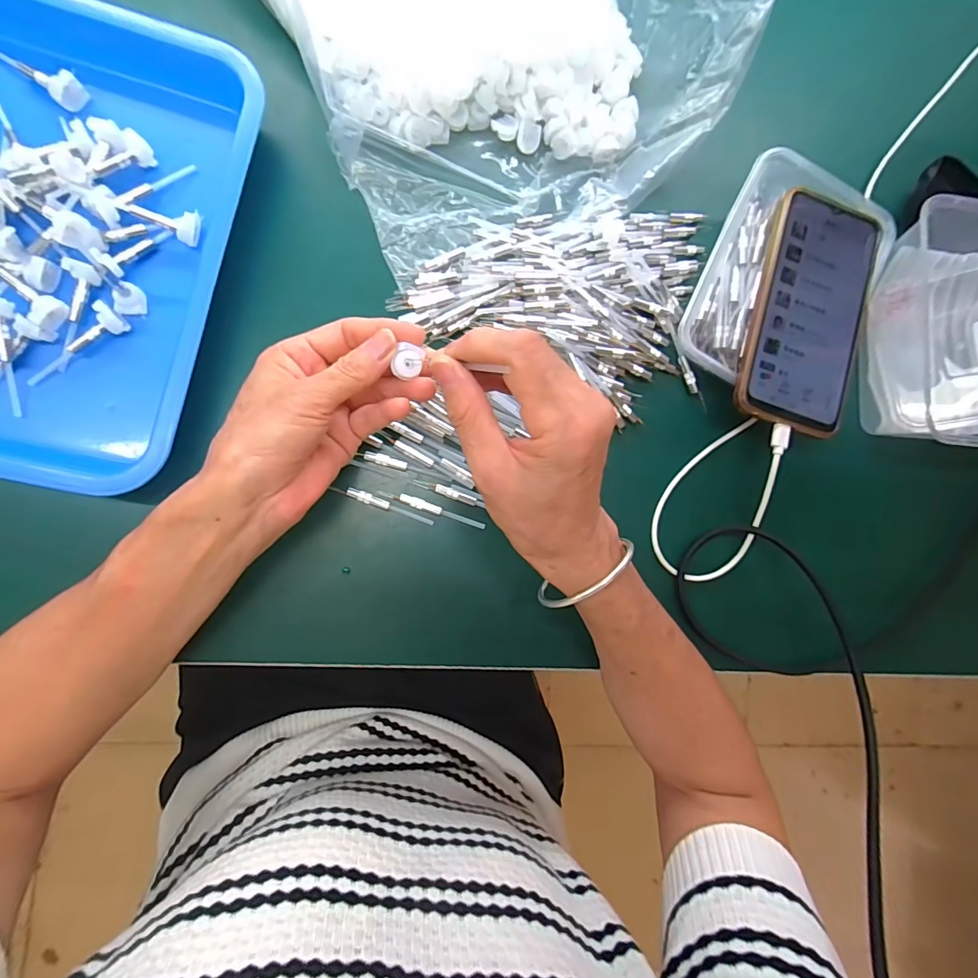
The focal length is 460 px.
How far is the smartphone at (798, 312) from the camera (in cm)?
32.0
